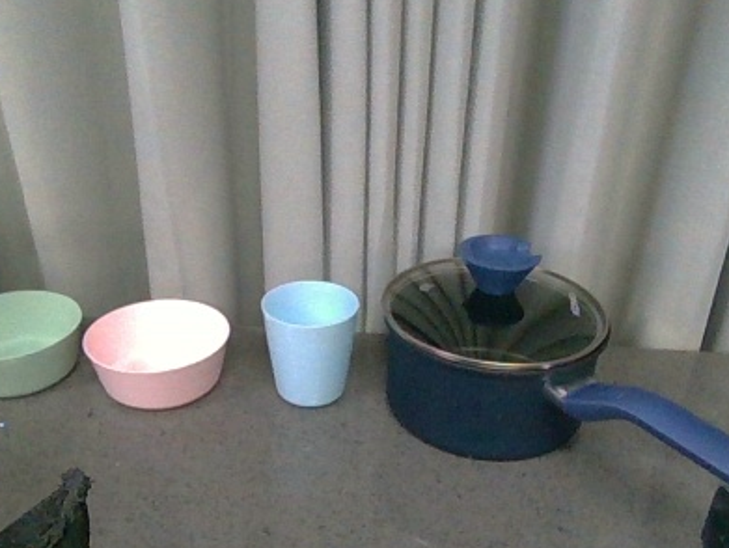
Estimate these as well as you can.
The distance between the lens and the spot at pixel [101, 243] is 27.6 inches.
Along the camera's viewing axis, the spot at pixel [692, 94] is 24.4 inches out.
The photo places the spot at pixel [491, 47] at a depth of 22.8 inches.
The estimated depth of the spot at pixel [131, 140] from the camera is 25.8 inches.
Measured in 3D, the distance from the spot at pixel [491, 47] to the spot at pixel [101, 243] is 15.4 inches.
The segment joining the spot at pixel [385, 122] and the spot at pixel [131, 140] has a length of 9.0 inches.
